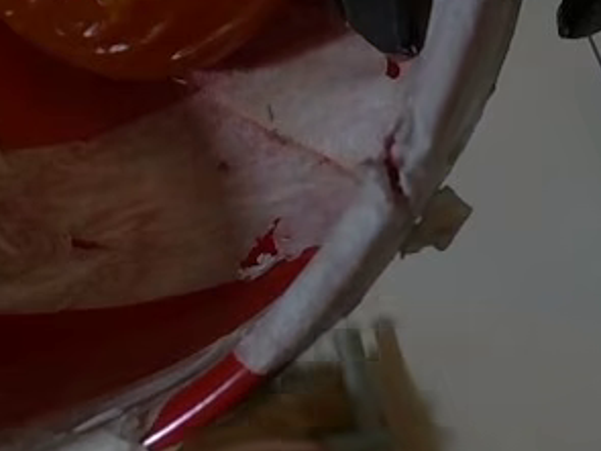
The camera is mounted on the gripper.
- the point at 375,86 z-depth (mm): 115
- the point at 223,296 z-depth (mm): 131
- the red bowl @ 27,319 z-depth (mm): 136
